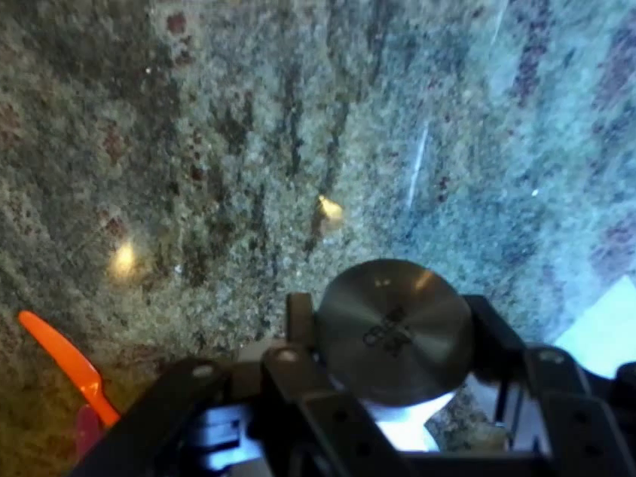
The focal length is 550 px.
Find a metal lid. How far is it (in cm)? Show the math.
Pixel: (393, 313)
Edges: (394, 260), (394, 405)
Apparent span = 405 − 260 = 145 px
Physical span ≈ 4.1 cm
Distance = focal length × physical span ÷ apparent span = 550 × 4.1 ÷ 145 = 15.6 cm
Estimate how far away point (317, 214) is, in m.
0.31
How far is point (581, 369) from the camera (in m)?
0.12
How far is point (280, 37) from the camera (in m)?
0.26
